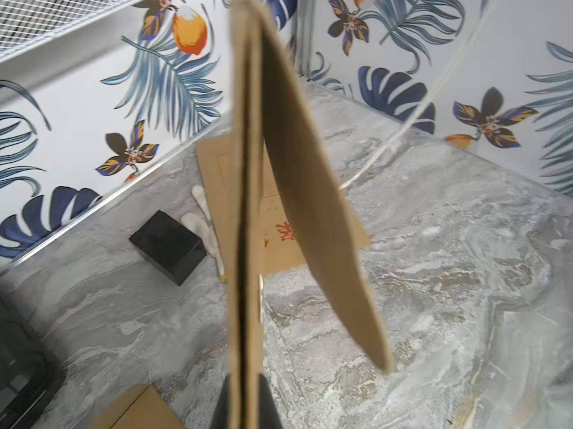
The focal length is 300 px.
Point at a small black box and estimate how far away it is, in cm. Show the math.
Position in the image: (168, 246)
Edge pixels: (143, 224), (195, 267)
Span in the image = √((195 − 143)² + (267 − 224)²) = 67 px
Actual span ≈ 11.3 cm
Depth = focal length × actual span ÷ span in the image = 300 × 11.3 ÷ 67 = 50.6 cm
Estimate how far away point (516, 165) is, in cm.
58.6
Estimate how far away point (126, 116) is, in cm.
52.9
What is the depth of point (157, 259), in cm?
46.1
